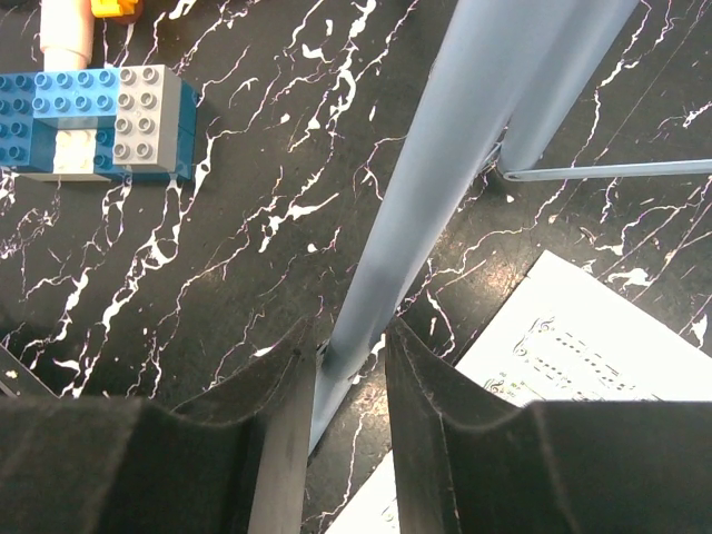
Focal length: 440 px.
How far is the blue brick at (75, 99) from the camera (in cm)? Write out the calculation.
Real size ≈ 3.6 cm
Opposite edges: (74, 71), (77, 127)
Apparent size = sqrt((77 - 74)^2 + (127 - 71)^2) = 56 px
Depth = focal length * real size / apparent size = 440 * 3.6 / 56 = 28.3 cm
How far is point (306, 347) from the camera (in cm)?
11.6
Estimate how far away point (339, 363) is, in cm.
15.7
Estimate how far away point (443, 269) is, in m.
0.27
